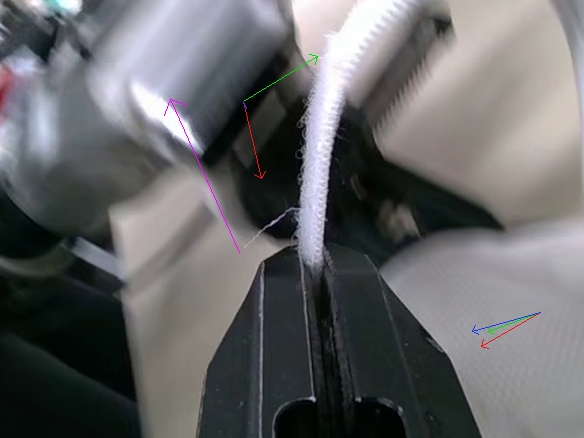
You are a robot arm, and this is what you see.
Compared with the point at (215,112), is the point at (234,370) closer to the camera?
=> Yep.
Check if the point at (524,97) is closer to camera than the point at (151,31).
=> Nope.
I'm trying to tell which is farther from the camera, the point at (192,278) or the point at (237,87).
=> point at (192,278)
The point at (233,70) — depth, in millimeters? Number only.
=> 108
